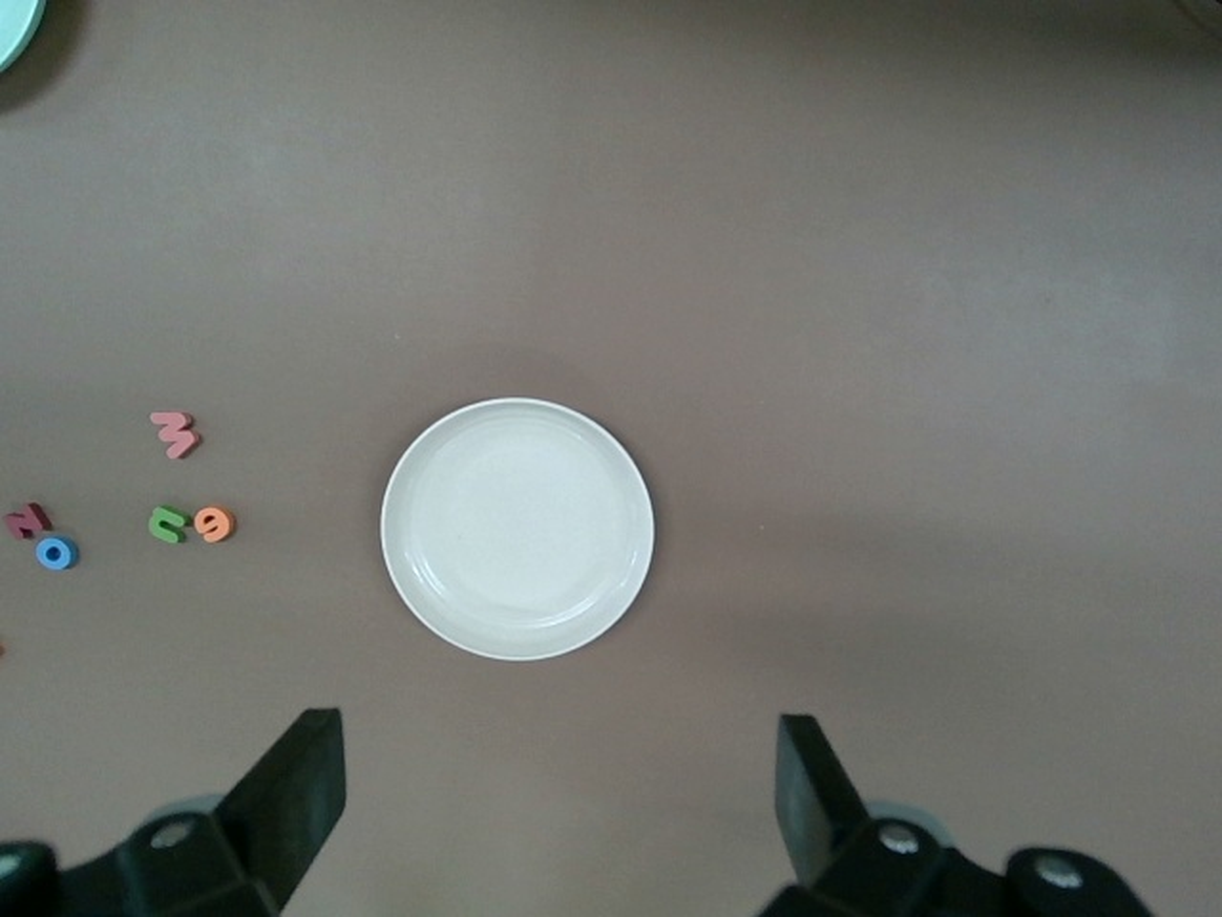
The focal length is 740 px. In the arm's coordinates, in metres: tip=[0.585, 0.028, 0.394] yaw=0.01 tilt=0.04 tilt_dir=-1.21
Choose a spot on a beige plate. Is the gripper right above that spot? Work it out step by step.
Beige plate: pixel (520, 528)
Going straight down, the gripper lands at: (589, 463)
Error right in the picture ≈ -0.053 m
Error up in the picture ≈ -0.049 m
Picture right, in the arm's axes = (cos(yaw), sin(yaw)) = (cos(0.01), sin(0.01)) = (1.000, 0.010)
Picture up, in the arm's axes = (-sin(yaw), cos(yaw)) = (-0.010, 1.000)
Move = error right × picture right + error up × picture up = -0.053 × (1.000, 0.010) + (-0.049) × (-0.010, 1.000) = (-0.053, -0.050) m
Target = tip + move = (0.585, 0.028) + (-0.053, -0.050) = (0.532, -0.022) m
Distance to move = √((-0.053)² + (-0.050)²) = 0.073 m
Lined up (within 0.02 m)? 0.073 ≥ 0.02, so no
